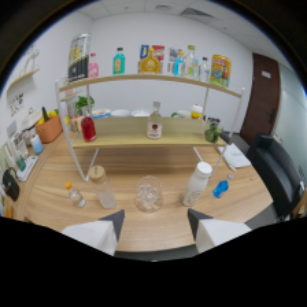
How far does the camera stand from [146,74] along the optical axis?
199mm

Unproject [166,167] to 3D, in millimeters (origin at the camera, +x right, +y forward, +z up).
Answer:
(51, 469, -54)

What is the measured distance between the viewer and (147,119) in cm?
43.3

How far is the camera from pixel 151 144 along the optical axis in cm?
30.9

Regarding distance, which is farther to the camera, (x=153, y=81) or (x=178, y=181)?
(x=153, y=81)

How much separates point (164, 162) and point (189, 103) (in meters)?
1.936

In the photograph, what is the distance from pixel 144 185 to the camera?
1.130 ft

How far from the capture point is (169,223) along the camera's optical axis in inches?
11.42

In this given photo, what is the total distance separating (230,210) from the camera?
0.313 metres

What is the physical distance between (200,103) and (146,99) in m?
1.051

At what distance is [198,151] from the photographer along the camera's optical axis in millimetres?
570

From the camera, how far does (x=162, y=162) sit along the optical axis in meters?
0.494

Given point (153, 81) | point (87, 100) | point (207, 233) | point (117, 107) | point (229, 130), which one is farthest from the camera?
point (229, 130)

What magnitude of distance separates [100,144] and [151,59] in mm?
292

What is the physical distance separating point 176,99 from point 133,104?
0.766m

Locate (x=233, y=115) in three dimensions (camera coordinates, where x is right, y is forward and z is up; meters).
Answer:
(1.879, 2.239, 0.906)

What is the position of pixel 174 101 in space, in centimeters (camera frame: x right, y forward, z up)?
(38.2, 200.0, 94.5)

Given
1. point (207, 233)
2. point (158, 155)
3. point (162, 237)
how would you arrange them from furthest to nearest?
point (158, 155), point (162, 237), point (207, 233)

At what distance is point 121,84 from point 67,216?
200.7cm

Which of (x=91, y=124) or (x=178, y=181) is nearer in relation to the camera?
(x=91, y=124)

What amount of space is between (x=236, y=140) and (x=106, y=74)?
3.067 metres

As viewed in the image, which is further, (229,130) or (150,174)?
(229,130)

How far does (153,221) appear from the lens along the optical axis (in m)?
0.296
